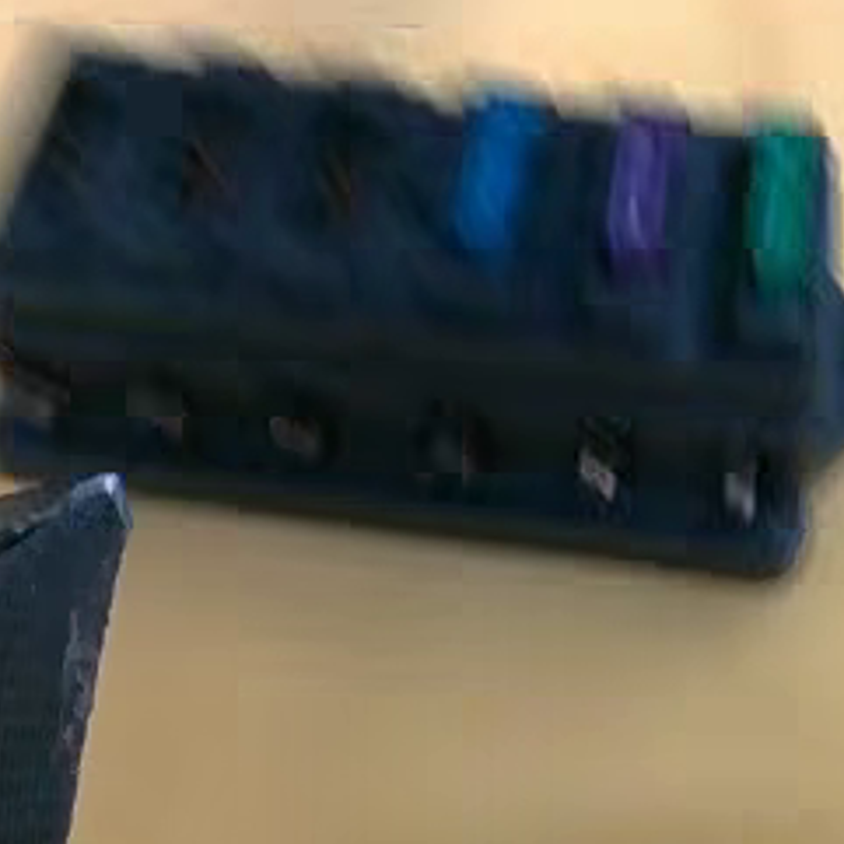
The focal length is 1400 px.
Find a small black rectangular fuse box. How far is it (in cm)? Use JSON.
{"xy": [506, 313], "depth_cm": 14.9}
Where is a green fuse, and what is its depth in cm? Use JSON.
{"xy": [786, 155], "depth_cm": 15.7}
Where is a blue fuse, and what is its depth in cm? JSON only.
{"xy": [506, 134], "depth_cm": 15.9}
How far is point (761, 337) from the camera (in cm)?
14.6
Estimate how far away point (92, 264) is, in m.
0.155
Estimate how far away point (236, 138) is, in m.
0.164
